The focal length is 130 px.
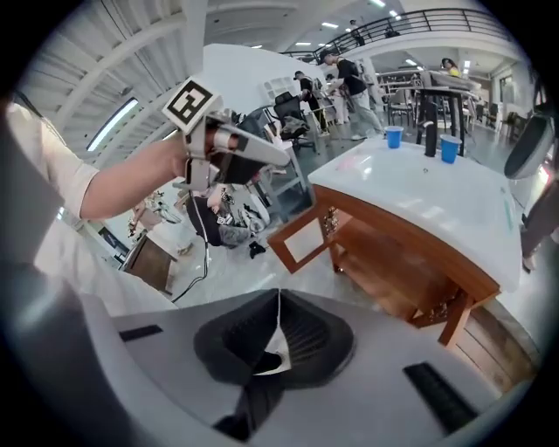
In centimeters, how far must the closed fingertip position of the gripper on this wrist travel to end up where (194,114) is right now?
20.9

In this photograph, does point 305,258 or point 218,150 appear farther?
point 305,258

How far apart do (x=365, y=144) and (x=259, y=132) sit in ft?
7.47

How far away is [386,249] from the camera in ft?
1.58

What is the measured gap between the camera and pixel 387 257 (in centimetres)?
45.8

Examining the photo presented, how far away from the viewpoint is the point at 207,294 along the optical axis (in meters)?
1.23

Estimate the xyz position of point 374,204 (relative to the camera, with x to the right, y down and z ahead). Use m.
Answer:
(0.219, -0.048, 0.273)

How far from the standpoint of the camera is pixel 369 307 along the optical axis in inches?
25.72

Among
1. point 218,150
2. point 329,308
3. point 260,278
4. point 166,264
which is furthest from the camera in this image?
point 166,264

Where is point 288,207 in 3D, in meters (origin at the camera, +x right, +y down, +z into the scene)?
(0.078, -0.197, 1.461)

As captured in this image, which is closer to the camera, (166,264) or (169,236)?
(166,264)

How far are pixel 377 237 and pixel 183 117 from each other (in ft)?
2.42

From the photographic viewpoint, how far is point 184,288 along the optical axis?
1423 millimetres

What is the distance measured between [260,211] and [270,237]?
3.590 feet

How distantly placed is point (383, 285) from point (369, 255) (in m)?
0.31

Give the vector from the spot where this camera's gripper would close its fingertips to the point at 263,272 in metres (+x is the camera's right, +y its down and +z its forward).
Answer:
(-0.164, 0.393, 1.069)

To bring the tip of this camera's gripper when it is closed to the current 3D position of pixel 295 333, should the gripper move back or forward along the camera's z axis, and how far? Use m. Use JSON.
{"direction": "back", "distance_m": 0.026}

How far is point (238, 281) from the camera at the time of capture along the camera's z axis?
1211mm

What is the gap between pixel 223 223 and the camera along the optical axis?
56.17 inches

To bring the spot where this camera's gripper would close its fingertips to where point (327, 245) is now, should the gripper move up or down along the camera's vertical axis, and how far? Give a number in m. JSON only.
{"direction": "down", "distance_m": 0.053}

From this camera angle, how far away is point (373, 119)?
56.84 inches

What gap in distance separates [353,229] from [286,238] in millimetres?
377

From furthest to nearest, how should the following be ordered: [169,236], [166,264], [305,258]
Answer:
[169,236], [166,264], [305,258]

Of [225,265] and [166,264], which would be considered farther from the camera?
[166,264]

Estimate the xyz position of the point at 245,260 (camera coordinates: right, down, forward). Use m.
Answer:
(-0.387, 0.386, 1.369)

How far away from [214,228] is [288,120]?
86.23 inches

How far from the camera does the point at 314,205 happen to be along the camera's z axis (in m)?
0.49
